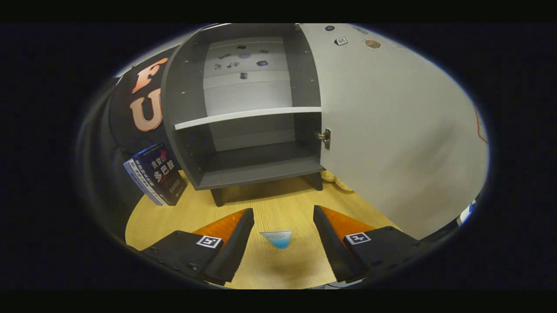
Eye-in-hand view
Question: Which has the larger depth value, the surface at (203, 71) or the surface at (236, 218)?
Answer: the surface at (203, 71)

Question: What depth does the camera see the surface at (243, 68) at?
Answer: roughly 45.6 cm

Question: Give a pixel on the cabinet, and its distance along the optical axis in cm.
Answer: (252, 143), 63.5 cm

